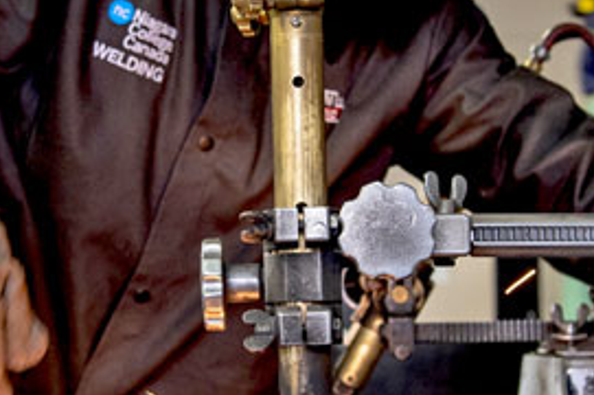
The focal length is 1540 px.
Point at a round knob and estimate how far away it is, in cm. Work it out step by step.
Pixel: (386, 231)
Endpoints: (343, 205), (430, 255)
Span in pixels = √((430 − 343)² + (255 − 205)²) = 100 px
Real span ≈ 7.1 cm
Distance = focal length × real span / span in pixels = 1540 × 7.1 / 100 = 109.3 cm
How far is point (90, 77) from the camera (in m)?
1.493
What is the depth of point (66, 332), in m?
1.508
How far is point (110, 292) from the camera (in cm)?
149.9
